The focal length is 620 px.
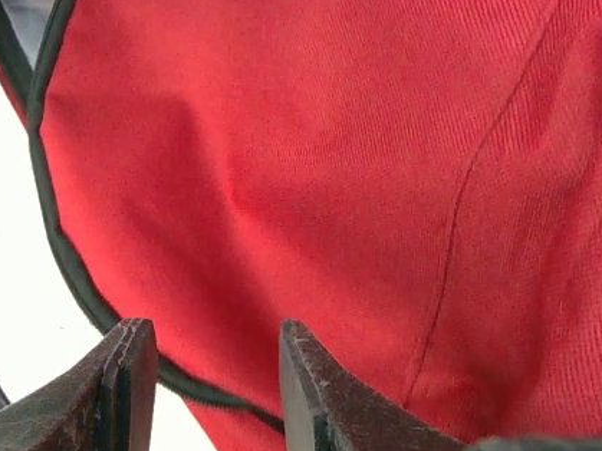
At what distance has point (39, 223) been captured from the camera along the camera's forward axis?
339mm

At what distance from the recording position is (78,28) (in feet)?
0.768

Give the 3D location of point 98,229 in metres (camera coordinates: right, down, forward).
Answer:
(-0.073, 0.001, 0.217)

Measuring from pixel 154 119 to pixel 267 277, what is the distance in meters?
0.073

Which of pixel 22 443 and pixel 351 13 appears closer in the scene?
pixel 22 443

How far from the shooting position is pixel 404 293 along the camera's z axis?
0.200 meters

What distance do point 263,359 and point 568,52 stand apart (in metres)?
0.137

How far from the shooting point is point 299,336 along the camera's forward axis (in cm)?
12.5

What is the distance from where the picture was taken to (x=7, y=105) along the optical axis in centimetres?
35.1

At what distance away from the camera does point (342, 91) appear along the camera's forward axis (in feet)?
0.653

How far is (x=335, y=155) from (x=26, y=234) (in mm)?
223

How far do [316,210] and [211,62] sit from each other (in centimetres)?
6.9

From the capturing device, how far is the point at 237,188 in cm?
23.0

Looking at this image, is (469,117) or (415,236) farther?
(415,236)

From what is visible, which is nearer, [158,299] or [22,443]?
[22,443]

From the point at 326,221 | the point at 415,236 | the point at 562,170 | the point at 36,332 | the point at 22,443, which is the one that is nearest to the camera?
the point at 22,443

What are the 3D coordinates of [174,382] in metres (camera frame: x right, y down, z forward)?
(-0.044, 0.055, 0.213)

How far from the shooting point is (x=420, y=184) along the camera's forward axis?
182mm

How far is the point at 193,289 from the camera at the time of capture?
0.727ft

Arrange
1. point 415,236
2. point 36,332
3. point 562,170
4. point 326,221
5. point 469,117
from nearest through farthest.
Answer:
1. point 562,170
2. point 469,117
3. point 415,236
4. point 326,221
5. point 36,332

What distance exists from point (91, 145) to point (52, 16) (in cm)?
5.3

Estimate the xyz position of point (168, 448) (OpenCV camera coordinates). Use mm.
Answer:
(-65, 109, 295)

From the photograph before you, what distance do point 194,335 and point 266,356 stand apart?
28 millimetres
